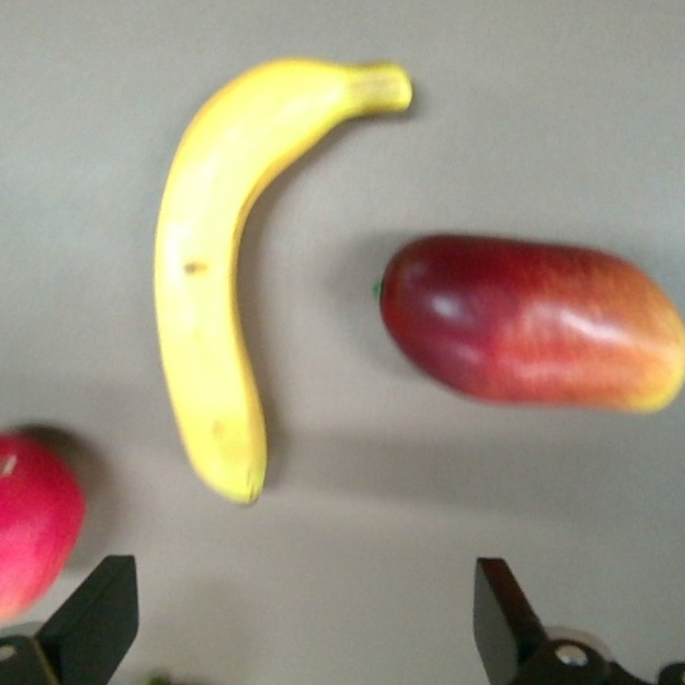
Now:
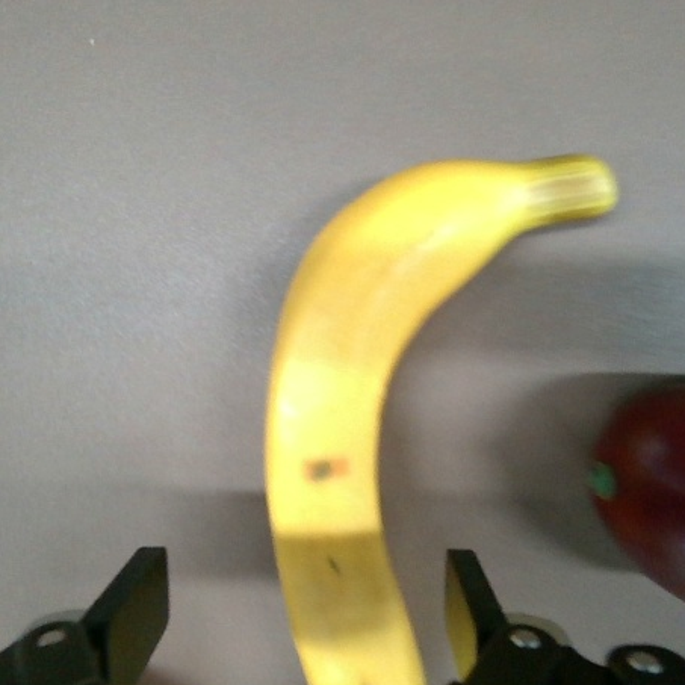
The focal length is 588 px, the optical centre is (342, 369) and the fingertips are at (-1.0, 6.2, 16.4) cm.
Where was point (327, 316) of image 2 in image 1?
[201, 163]
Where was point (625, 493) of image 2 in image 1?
[392, 299]
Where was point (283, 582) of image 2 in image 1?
[165, 351]
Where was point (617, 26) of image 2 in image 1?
out of view
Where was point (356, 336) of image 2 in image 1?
[220, 178]
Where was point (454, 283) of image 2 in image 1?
[295, 151]
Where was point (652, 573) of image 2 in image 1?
[415, 361]
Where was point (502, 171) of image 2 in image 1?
[330, 68]
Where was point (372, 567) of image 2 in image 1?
[226, 339]
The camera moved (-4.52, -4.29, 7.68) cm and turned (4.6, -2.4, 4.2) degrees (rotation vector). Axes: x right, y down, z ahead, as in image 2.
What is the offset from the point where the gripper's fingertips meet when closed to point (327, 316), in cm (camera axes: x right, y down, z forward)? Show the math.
Same point in image 1: (201, 163)
Lens distortion: small
With the camera's turn undone = (201, 163) rotated by (-4.6, 2.4, -4.2) degrees = (217, 226)
Parallax in x = 217 - 327 = -110 px
Pixels from centre = 217 - 342 = -125 px
Depth = (focal length * move right - pixels from centre * move ahead) / parallax = (588 * (-4.52) - (-125) * 7.68) / (-110) = (-2657.76 - (-960)) / (-110) = -1697.76 / (-110) = 15.4 cm
Right of the camera = (x - centre x) * depth / focal length = (327 - 342) * 15.4 / 588 = -0.4 cm
Down from the camera = (y - centre y) * depth / focal length = (316 - 369) * 15.4 / 588 = -1.4 cm
From the fingertips = (right, down, depth) - fingertips = (-0.4, -1.4, 15.4) - (-1.0, 6.2, 16.4) = (0.6, -7.6, -1.0) cm
Between the fingers? no
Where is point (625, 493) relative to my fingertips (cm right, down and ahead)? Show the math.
Same point in image 1: (392, 299)
Lens distortion: small
With the camera's turn undone = (392, 299) rotated by (-4.6, 2.4, -4.2) degrees = (413, 342)
Parallax in x = 413 - 625 = -212 px
Pixels from centre = 413 - 342 = 71 px
Depth = (focal length * move right - pixels from centre * move ahead) / parallax = (588 * (-4.52) - 71 * 7.68) / (-212) = (-2657.76 - 545.28) / (-212) = -3203.04 / (-212) = 15.1 cm
Right of the camera = (x - centre x) * depth / focal length = (625 - 342) * 15.1 / 588 = 7.3 cm
Down from the camera = (y - centre y) * depth / focal length = (493 - 369) * 15.1 / 588 = 3.2 cm
From the fingertips = (right, down, depth) - fingertips = (7.3, 3.2, 15.1) - (-1.0, 6.2, 16.4) = (8.3, -3.0, -1.3) cm
Between the fingers? no
